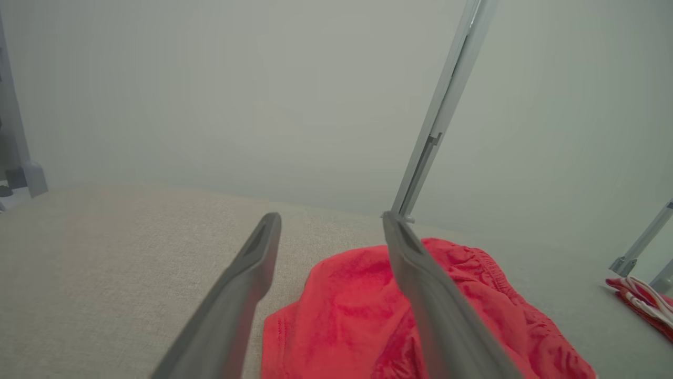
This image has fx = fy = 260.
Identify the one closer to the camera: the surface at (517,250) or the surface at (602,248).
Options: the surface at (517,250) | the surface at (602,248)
the surface at (517,250)
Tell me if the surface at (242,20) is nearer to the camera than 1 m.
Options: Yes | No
Yes
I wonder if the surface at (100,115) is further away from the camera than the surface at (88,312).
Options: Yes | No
Yes
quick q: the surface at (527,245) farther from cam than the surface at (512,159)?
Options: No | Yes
No
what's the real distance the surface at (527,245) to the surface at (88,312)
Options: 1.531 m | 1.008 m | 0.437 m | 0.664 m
0.664 m
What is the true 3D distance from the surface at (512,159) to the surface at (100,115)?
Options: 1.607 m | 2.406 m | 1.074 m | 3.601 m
1.074 m
